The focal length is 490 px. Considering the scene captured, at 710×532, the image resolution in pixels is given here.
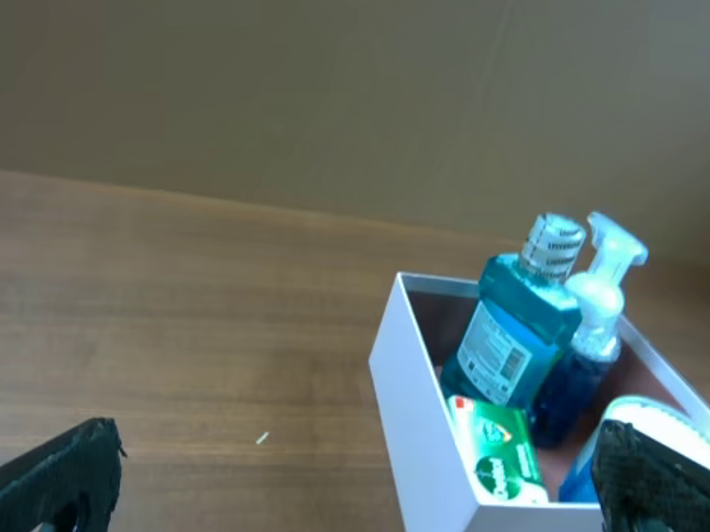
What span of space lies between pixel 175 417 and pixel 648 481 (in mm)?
313

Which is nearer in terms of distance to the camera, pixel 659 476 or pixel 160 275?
pixel 659 476

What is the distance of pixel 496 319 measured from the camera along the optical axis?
34.1cm

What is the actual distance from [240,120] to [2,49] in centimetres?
24.2

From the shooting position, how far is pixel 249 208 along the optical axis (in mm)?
614

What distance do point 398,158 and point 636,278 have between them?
393mm

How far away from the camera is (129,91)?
537 millimetres

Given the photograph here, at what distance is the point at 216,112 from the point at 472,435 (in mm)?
446

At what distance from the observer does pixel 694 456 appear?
0.294 m

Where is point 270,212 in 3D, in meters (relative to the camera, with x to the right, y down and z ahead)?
(-0.105, -0.066, 0.619)

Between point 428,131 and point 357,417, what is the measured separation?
0.383 m

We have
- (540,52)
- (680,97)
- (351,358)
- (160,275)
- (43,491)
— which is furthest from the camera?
(680,97)

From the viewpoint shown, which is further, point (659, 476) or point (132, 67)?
point (132, 67)

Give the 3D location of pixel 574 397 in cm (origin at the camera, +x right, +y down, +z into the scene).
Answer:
(16.2, 9.8, 36.0)

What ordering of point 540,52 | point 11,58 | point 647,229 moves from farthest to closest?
1. point 647,229
2. point 540,52
3. point 11,58

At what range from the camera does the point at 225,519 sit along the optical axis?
0.281m

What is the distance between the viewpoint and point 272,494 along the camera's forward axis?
30.0 cm

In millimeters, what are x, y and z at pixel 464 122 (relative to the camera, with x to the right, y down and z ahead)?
(137, -179, 612)

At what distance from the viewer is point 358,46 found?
54.5 centimetres

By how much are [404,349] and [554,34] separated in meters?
0.442

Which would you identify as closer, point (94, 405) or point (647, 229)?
point (94, 405)

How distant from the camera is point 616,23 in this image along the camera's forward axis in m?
0.569

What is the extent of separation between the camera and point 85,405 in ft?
1.063
